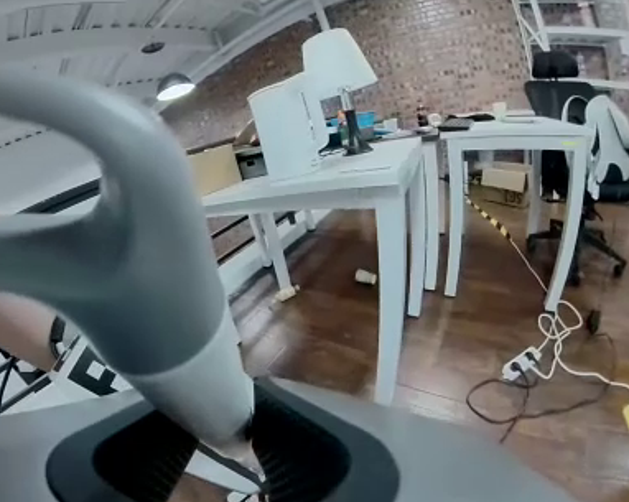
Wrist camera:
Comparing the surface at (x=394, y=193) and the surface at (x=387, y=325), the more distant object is the surface at (x=387, y=325).
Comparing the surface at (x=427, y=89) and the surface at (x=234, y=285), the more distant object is the surface at (x=427, y=89).
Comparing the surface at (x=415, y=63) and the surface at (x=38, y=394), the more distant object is the surface at (x=415, y=63).
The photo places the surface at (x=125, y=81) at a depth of 3.40 m.
